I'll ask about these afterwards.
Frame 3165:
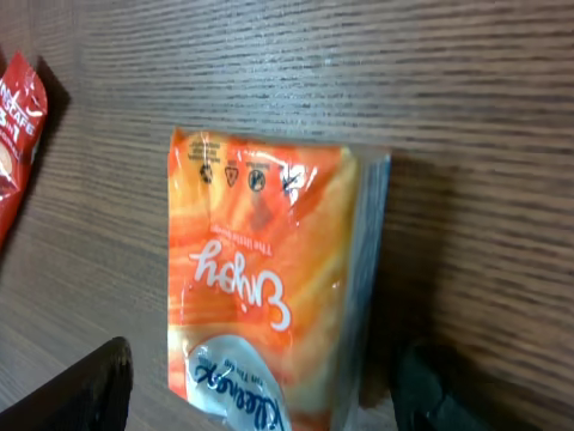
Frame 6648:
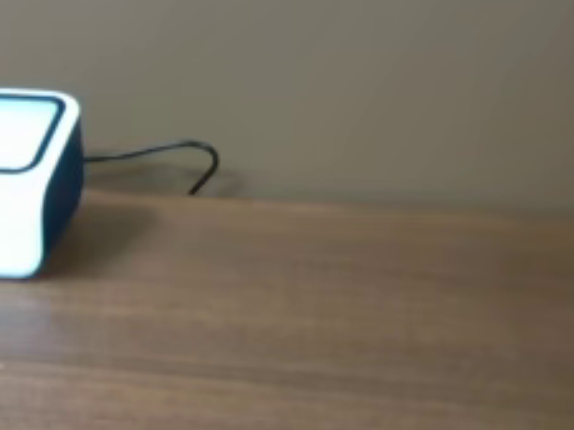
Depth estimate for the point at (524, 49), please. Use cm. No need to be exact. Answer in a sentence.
Measured from the camera, the point at (524, 49) is 59 cm away.
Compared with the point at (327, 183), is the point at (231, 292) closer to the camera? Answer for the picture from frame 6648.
Yes.
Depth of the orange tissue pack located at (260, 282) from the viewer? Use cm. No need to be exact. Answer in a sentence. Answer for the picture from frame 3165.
The distance between the camera and the orange tissue pack located at (260, 282) comes out to 7 cm.
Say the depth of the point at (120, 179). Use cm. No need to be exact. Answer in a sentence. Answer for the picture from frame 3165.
From the lens, the point at (120, 179) is about 15 cm away.
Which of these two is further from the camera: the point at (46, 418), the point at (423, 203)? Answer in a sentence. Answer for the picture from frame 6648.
When the point at (46, 418) and the point at (423, 203) are compared by camera distance, the farther is the point at (423, 203).
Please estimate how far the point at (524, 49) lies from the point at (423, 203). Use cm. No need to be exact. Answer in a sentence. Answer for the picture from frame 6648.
In the real scene, the point at (524, 49) and the point at (423, 203) are separated by 14 cm, point to point.
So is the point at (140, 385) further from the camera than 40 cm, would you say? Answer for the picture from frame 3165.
No.
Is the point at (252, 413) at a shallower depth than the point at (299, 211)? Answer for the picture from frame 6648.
Yes.
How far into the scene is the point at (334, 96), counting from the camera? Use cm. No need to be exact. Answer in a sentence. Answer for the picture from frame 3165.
Measured from the camera, the point at (334, 96) is 10 cm away.
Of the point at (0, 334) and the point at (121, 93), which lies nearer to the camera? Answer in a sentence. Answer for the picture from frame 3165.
Depth-wise, of the point at (0, 334) and the point at (121, 93), the nearer is the point at (121, 93).
